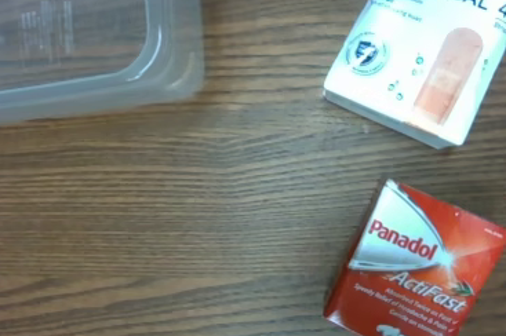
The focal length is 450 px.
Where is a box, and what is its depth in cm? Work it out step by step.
Pixel: (428, 248)
Edges: (354, 244), (474, 302)
Span in the image = sqrt((474 - 354)^2 + (302 - 244)^2) = 133 px
Actual span ≈ 7.0 cm
Depth = focal length * actual span / span in the image = 450 * 7.0 / 133 = 23.7 cm
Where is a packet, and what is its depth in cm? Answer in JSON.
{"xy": [436, 24], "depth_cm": 22.1}
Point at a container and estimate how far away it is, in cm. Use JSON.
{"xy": [22, 39], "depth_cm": 31.1}
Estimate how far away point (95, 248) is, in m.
0.31
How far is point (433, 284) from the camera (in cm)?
24.0
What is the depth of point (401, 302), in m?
0.24
